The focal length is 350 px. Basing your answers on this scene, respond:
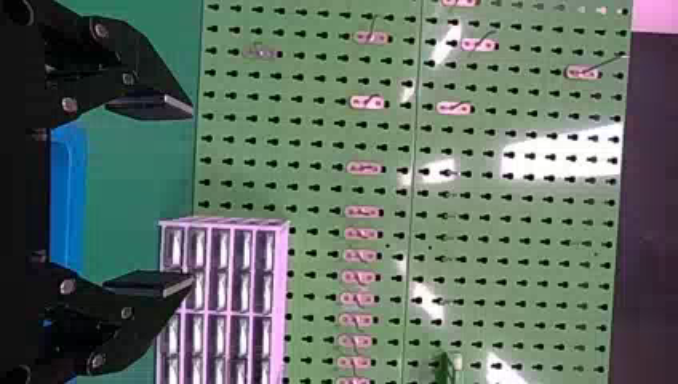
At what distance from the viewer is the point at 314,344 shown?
797mm

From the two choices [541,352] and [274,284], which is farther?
[541,352]

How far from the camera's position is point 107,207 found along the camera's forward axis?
0.49 m

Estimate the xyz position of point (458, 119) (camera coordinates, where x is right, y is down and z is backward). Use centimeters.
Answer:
(27.8, -17.4, -79.7)

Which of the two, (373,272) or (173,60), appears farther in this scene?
(373,272)

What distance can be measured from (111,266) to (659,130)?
125.4 centimetres

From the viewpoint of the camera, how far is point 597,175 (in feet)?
2.65

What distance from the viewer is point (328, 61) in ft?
2.58

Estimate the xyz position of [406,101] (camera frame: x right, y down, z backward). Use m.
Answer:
(0.158, -0.213, -0.793)

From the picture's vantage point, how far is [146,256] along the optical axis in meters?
0.59

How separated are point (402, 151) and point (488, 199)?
23.4 cm

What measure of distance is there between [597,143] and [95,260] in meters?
1.03

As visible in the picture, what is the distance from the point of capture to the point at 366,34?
0.79m

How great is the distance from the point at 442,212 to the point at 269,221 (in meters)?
0.39

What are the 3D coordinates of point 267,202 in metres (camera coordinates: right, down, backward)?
(-0.160, 0.018, -0.788)

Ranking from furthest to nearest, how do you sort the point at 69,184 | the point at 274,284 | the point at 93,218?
the point at 274,284
the point at 93,218
the point at 69,184

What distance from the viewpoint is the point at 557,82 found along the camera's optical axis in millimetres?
801

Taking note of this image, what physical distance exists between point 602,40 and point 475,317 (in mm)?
713

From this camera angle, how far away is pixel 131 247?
55.4 centimetres

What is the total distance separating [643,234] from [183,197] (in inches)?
44.70

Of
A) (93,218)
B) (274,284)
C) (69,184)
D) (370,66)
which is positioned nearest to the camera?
(69,184)

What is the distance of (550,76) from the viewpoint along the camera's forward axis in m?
0.80
